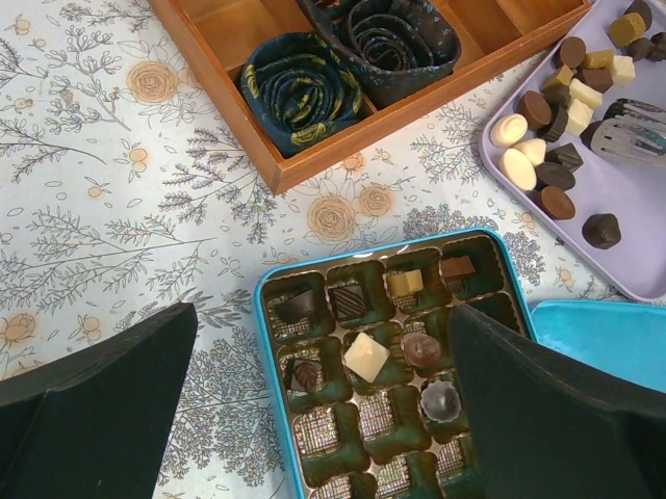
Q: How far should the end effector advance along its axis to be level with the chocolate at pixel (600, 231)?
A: Something like 18.4 cm.
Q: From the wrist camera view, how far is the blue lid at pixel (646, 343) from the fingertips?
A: The fingertips are 37.0 cm from the blue lid at pixel (646, 343).
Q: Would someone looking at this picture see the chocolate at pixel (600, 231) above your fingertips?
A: Yes.
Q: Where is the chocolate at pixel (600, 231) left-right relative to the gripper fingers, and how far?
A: Estimate: 24.0 cm to the right.
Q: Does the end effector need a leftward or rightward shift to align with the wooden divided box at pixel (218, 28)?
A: The wooden divided box at pixel (218, 28)? left.
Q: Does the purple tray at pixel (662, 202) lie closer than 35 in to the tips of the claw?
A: Yes.
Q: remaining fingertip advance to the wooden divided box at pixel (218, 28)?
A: 30.6 cm ahead.
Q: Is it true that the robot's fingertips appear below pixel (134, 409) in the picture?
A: No.
